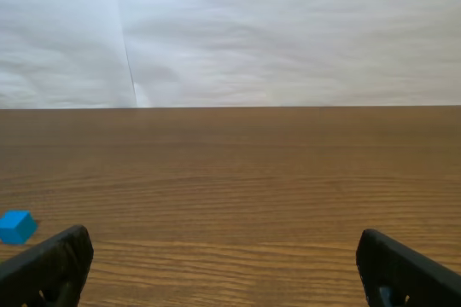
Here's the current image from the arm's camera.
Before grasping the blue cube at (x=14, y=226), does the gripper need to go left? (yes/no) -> yes
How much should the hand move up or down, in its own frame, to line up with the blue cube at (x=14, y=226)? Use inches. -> down 5.6 inches
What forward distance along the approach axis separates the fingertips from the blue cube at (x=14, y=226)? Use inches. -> 6.2 inches
